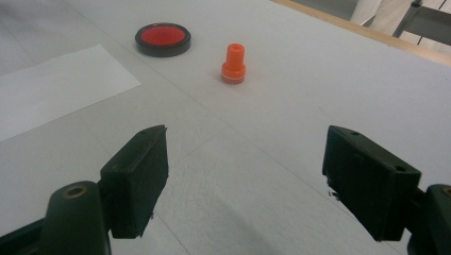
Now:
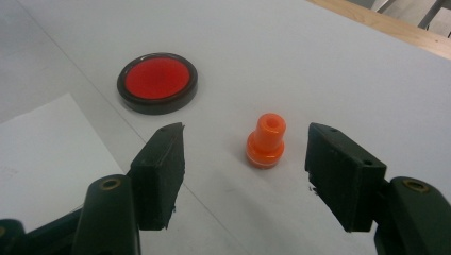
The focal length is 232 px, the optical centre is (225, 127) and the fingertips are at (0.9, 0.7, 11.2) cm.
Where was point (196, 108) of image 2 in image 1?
[188, 56]
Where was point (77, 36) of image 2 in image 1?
[102, 14]
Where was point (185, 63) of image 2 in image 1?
[183, 29]
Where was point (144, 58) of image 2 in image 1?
[156, 25]
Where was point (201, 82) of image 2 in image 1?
[193, 42]
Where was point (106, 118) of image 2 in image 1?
[127, 57]
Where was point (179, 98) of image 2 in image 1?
[177, 46]
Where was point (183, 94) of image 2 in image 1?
[180, 44]
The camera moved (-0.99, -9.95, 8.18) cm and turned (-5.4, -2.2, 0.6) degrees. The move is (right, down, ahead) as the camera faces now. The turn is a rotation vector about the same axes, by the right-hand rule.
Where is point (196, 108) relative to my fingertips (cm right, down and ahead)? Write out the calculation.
Same point in image 1: (188, 56)
Lens distortion: small
Without the rotation = (188, 56) rotated by (5.4, 2.2, -0.6) degrees = (195, 32)
Shift in y = 32 - 108 = -76 px
Pixels from centre = 32 - 127 = -95 px
Depth = (focal length · move down - pixels from centre · move ahead) / shift = (232 · (-9.95) - (-95) · 8.18) / (-76) = (-2308.4 - (-777.1)) / (-76) = -1531.3 / (-76) = 20.1 cm
Right of the camera = (x - centre x) · depth / focal length = (196 - 225) · 20.1 / 232 = -2.5 cm
Down from the camera = (y - centre y) · depth / focal length = (108 - 127) · 20.1 / 232 = -1.6 cm
From the fingertips = (right, down, depth) - fingertips = (-2.5, -1.6, 20.1) - (0.9, 0.7, 11.2) = (-3.4, -2.3, 8.9) cm
Would the fingertips close on that exact spot? no
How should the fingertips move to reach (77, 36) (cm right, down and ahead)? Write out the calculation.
Same point in image 1: (102, 14)
Lens distortion: small
Without the rotation = (102, 14) rotated by (5.4, 2.2, -0.6) degrees = (106, -10)
Shift in y = -10 - 36 = -46 px
Pixels from centre = -10 - 127 = -137 px
Depth = (focal length · move down - pixels from centre · move ahead) / shift = (232 · (-9.95) - (-137) · 8.18) / (-46) = (-2308.4 - (-1120.66)) / (-46) = -1187.74 / (-46) = 25.8 cm
Right of the camera ≈ -16.6 cm
Down from the camera ≈ -10.2 cm
From the fingertips = (right, down, depth) - fingertips = (-16.6, -10.2, 25.8) - (0.9, 0.7, 11.2) = (-17.5, -10.9, 14.6) cm
Would the fingertips close on that exact spot? no
